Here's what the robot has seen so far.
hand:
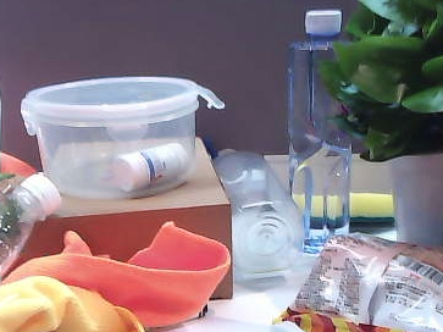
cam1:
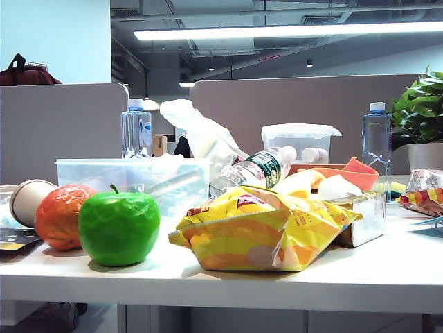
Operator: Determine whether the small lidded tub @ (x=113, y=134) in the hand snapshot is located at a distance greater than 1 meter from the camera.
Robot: No
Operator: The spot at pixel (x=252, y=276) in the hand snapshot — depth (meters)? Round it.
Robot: 0.51 meters
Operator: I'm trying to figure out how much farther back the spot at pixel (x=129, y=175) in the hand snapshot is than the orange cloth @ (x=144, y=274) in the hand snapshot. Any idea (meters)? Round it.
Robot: 0.10 meters
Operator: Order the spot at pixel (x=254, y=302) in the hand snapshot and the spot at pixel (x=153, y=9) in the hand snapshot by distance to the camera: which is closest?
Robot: The spot at pixel (x=254, y=302) in the hand snapshot
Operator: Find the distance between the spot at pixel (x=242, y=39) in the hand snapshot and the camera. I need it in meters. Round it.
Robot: 0.71 meters
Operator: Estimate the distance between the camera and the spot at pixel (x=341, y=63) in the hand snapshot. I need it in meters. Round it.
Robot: 0.40 meters
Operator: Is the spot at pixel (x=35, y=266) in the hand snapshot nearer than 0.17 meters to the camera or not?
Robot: No
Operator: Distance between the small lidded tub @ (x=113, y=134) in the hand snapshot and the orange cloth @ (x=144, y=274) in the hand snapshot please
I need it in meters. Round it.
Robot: 0.13 meters
